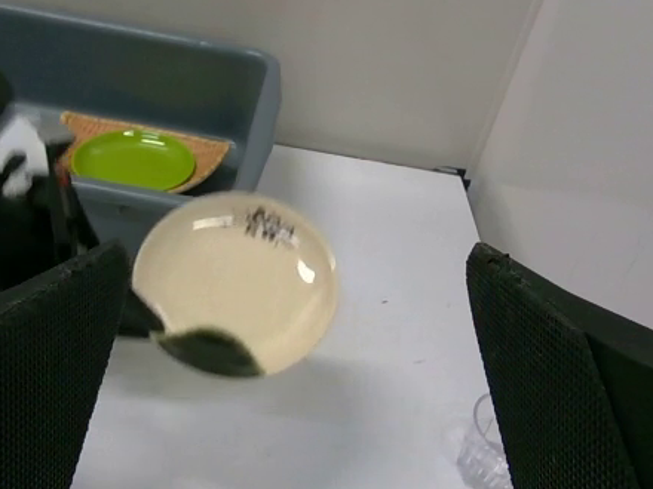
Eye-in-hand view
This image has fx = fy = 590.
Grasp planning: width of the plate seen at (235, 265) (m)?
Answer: 0.137 meters
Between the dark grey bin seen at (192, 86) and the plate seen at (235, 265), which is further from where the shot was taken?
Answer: the dark grey bin
